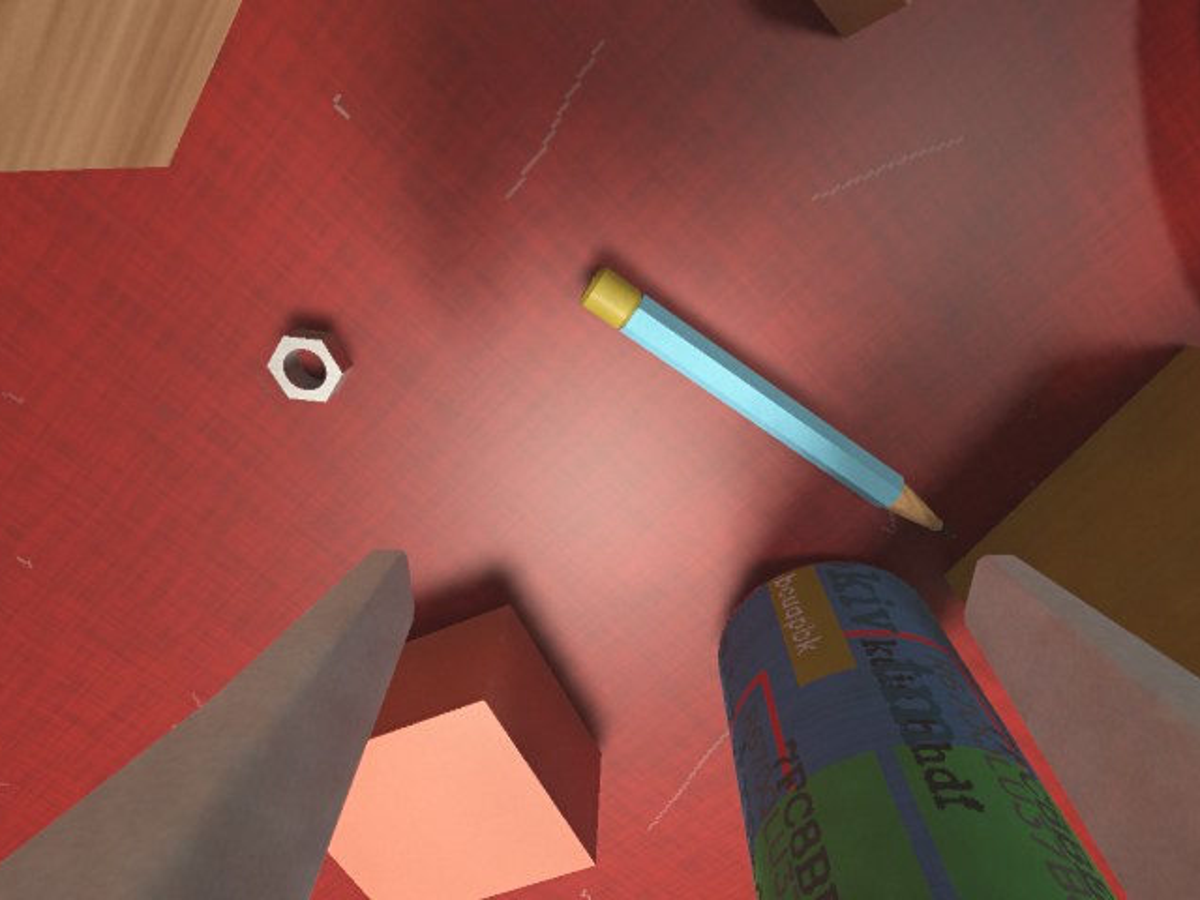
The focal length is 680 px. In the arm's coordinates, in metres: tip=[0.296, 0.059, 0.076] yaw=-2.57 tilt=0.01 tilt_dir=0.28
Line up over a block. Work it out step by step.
Block: pixel (471, 773)
Going straight down, the gripper lands at: (672, 436)
Offset right in the picture: about -0.042 m
Offset up in the picture: about -0.066 m
Picture right, in the arm's axes = (cos(yaw), sin(yaw)) = (cos(-2.57), sin(-2.57)) = (-0.841, -0.541)
Picture up, in the arm's axes = (-sin(yaw), cos(yaw)) = (0.541, -0.841)
Move = offset right * picture right + offset up * picture up = -0.042 * (-0.841, -0.541) + (-0.066) * (0.541, -0.841) = (0.000, 0.078) m
New position = tip + move = (0.296, 0.059) + (0.000, 0.078) = (0.296, 0.137) m
Length of the move = sqrt(0.000^2 + 0.078^2) = 0.078 m
Lined up to begin with (within 0.02 m)? 0.078 >= 0.02, so no
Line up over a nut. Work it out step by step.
Nut: pixel (299, 377)
Going straight down, the gripper lands at: (672, 436)
Offset right in the picture: about -0.077 m
Offset up in the picture: about 0.013 m
Picture right, in the arm's axes = (cos(yaw), sin(yaw)) = (cos(-2.57), sin(-2.57)) = (-0.841, -0.541)
Picture up, in the arm's axes = (-sin(yaw), cos(yaw)) = (0.541, -0.841)
Move = offset right * picture right + offset up * picture up = -0.077 * (-0.841, -0.541) + 0.013 * (0.541, -0.841) = (0.072, 0.031) m
New position = tip + move = (0.296, 0.059) + (0.072, 0.031) = (0.368, 0.090) m
Length of the move = sqrt(0.072^2 + 0.031^2) = 0.078 m
Lined up to begin with (within 0.02 m)? 0.078 >= 0.02, so no
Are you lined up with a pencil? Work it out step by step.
Pencil: pixel (752, 396)
Going straight down, the gripper lands at: (672, 436)
Offset right in the picture: about 0.016 m
Offset up in the picture: about 0.011 m
Picture right, in the arm's axes = (cos(yaw), sin(yaw)) = (cos(-2.57), sin(-2.57)) = (-0.841, -0.541)
Picture up, in the arm's axes = (-sin(yaw), cos(yaw)) = (0.541, -0.841)
Move = offset right * picture right + offset up * picture up = 0.016 * (-0.841, -0.541) + 0.011 * (0.541, -0.841) = (-0.008, -0.018) m
New position = tip + move = (0.296, 0.059) + (-0.008, -0.018) = (0.288, 0.041) m
Length of the move = sqrt((-0.008)^2 + (-0.018)^2) = 0.01970 m
Lined up (within 0.02 m)? 0.01970 < 0.02, so yes
